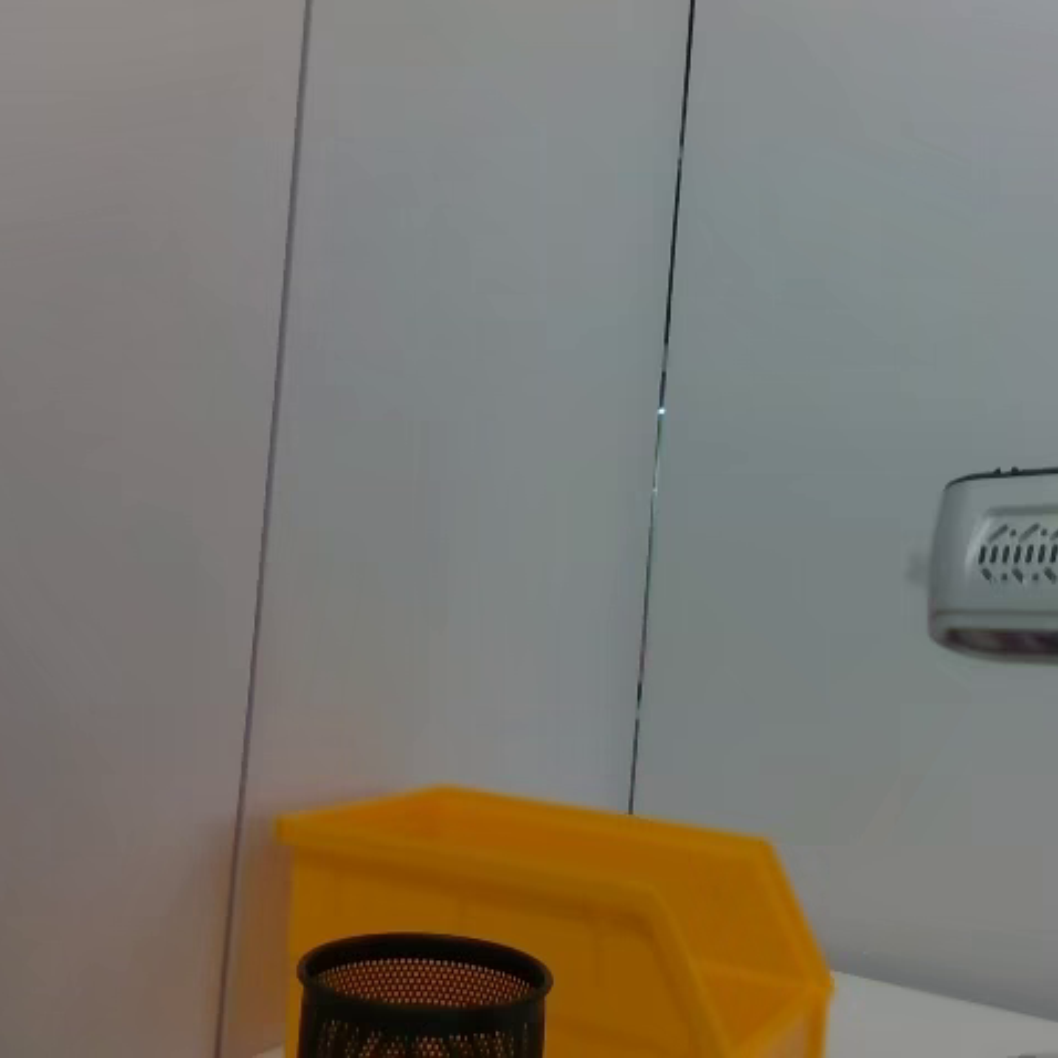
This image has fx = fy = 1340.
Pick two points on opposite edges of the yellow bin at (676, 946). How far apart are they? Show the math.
Actual size ≈ 23.3 cm
Edge pixels: (291, 922), (804, 922)
Size in pixels = 804 - 291 = 513 px
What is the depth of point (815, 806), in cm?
91.3
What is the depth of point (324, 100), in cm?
65.9
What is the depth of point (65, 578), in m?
0.540
